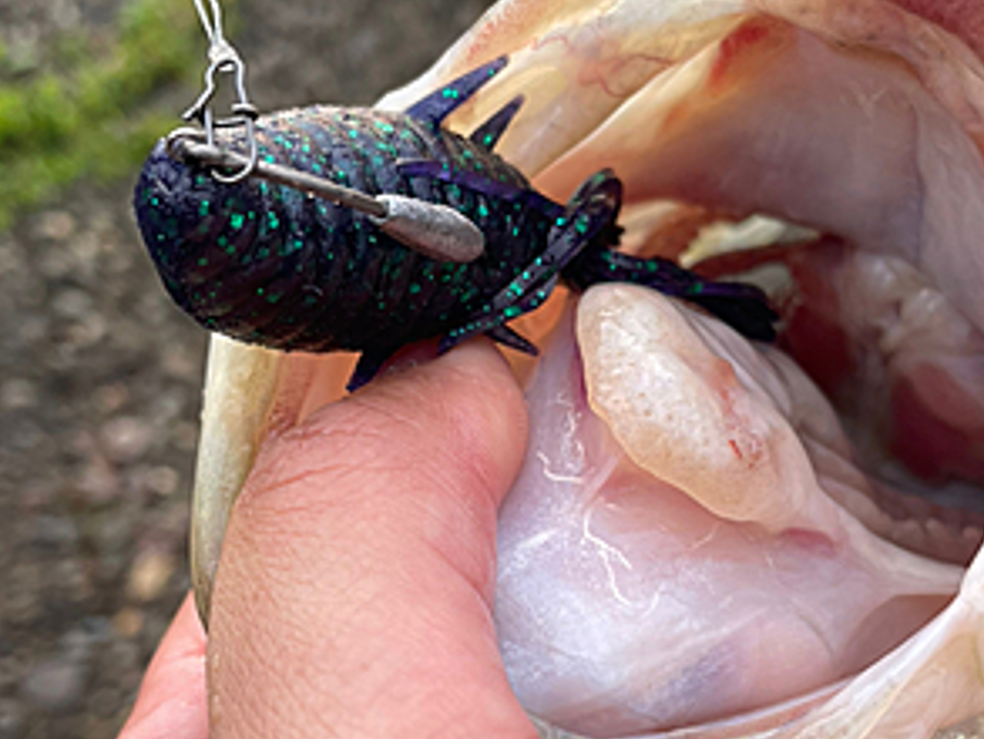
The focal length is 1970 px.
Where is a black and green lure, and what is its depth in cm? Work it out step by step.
Pixel: (357, 260)
Opposite edges: (136, 213), (767, 300)
Size in the image = sqrt((767 - 136)^2 + (300 - 213)^2) = 637 px
Real size: about 6.8 cm
Distance = focal length * real size / size in the image = 1970 * 6.8 / 637 = 21.0 cm
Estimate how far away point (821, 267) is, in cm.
29.3
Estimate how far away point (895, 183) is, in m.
0.267
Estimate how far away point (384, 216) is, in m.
0.207
